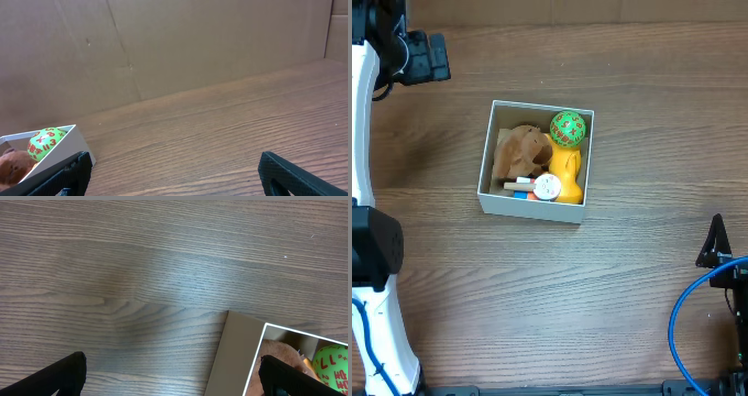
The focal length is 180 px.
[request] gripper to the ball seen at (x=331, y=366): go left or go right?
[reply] The answer is right.
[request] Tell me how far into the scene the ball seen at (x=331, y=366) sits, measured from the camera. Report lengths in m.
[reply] Approximately 0.222 m.
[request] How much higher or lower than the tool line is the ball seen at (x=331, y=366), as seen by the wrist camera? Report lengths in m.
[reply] You need 0.103 m down.
